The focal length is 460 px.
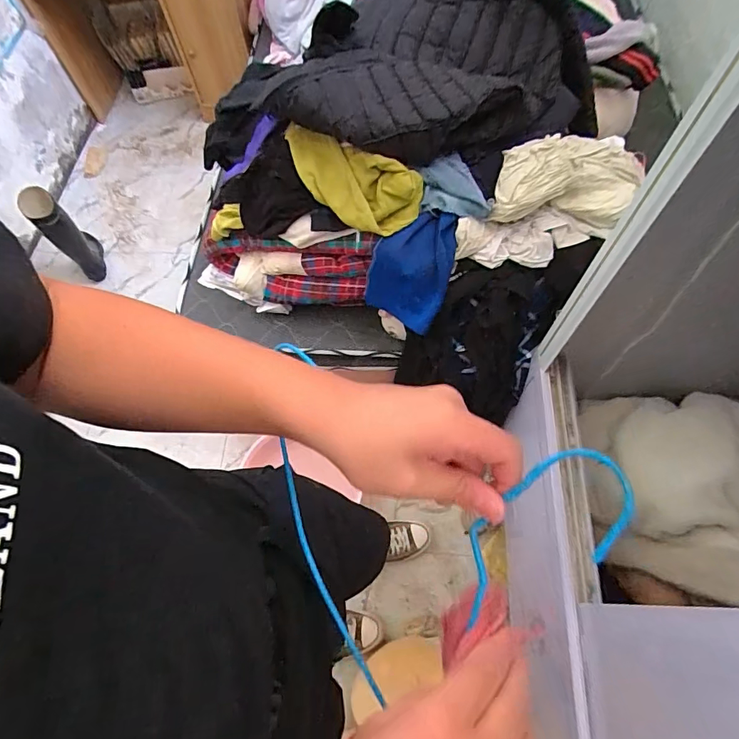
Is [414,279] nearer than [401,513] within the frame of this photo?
Yes

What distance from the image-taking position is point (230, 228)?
106.7 cm

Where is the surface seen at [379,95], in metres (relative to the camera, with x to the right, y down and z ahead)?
(0.018, -0.512, 0.854)

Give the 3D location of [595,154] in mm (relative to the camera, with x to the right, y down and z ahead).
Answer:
(488, -465, 990)

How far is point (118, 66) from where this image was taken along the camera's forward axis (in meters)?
2.095

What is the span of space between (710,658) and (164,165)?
250.6cm

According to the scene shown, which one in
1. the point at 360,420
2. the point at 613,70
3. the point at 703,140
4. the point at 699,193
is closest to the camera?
the point at 360,420

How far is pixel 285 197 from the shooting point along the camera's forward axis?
994mm

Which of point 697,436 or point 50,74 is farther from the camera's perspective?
point 50,74

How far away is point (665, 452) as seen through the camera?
3.215 feet

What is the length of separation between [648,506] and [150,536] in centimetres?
100.7

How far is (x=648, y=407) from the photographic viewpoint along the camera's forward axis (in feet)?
3.422

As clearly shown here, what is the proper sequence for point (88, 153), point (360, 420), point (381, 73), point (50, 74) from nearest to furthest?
point (360, 420)
point (381, 73)
point (50, 74)
point (88, 153)

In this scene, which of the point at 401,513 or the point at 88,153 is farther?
the point at 88,153

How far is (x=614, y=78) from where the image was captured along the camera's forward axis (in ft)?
3.842

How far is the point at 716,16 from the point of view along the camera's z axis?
1.392 m

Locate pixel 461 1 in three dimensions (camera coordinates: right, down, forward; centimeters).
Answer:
(19.7, -78.7, 97.7)

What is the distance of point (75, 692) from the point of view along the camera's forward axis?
192mm

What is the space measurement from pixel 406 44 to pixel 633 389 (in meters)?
0.922

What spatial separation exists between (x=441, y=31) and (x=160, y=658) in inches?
45.06

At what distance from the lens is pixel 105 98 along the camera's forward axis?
208.4 centimetres

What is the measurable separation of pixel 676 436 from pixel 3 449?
1.139 m

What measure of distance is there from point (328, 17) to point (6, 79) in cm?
146.5
